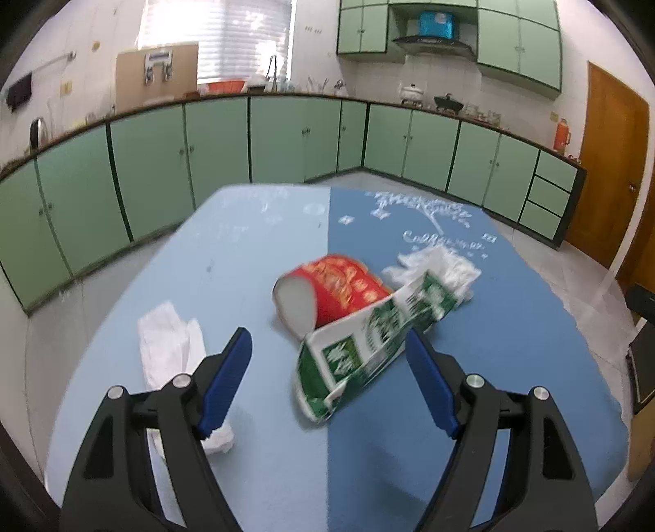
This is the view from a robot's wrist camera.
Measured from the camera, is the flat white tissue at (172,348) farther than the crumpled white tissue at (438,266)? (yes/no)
no
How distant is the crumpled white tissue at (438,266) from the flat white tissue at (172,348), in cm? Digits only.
23.5
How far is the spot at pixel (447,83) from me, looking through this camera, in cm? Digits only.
190.0
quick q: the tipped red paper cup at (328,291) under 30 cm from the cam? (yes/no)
yes
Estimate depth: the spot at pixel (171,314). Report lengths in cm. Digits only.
16.8
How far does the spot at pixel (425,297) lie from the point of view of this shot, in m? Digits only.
0.179
